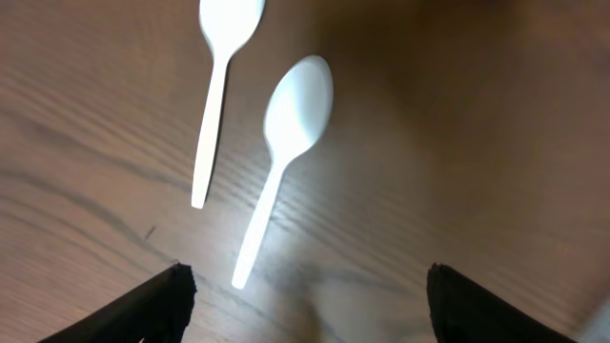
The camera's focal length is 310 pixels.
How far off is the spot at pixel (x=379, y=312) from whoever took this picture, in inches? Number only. 9.0
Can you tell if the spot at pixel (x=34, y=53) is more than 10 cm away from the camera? Yes
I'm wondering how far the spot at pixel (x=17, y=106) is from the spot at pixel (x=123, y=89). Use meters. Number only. 0.080
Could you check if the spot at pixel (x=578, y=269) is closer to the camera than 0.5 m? Yes
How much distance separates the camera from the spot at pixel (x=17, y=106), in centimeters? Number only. 21.1
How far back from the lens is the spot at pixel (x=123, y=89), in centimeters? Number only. 20.2
